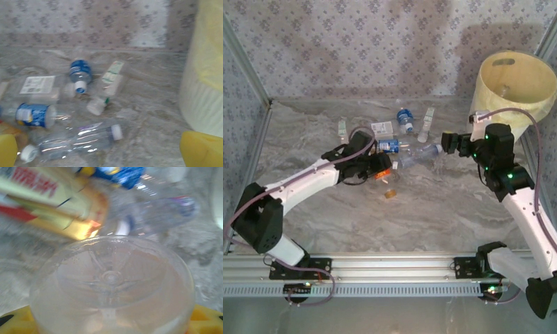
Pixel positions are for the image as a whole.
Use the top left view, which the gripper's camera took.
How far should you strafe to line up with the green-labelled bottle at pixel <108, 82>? 3.1 centimetres right.
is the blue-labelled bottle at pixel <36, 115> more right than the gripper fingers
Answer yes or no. No.
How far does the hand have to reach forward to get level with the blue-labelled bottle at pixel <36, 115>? About 24.3 centimetres along the axis.
